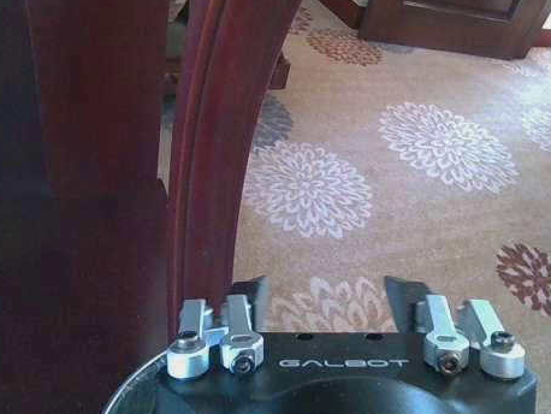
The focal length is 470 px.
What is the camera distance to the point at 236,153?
43.2 cm

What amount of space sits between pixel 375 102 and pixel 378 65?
294 millimetres

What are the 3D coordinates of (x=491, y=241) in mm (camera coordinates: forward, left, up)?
(1090, -513, -82)

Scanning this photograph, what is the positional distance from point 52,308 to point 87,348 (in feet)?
0.266

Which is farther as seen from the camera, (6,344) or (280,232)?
(280,232)

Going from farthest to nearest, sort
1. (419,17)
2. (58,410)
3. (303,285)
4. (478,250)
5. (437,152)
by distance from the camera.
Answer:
(419,17) > (437,152) > (478,250) > (303,285) > (58,410)

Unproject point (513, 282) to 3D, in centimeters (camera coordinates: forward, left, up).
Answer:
(100.3, -52.0, -16.5)

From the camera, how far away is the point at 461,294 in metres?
0.942

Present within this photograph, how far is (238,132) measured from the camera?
16.28 inches

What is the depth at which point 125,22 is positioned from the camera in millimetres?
659

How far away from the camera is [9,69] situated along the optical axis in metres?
0.651

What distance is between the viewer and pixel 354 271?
3.079ft

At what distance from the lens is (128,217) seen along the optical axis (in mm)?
829

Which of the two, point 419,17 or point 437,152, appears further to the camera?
point 419,17

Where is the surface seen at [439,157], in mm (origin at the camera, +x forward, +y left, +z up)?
(1314, -471, 143)

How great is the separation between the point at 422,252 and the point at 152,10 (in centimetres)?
71.6

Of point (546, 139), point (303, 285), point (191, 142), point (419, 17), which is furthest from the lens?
point (419, 17)

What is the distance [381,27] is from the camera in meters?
1.818

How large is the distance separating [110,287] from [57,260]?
9.2 cm

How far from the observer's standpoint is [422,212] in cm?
111.3

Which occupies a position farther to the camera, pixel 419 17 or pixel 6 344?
pixel 419 17

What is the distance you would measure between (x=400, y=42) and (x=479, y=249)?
1.123 metres

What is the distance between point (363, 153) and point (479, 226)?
347mm
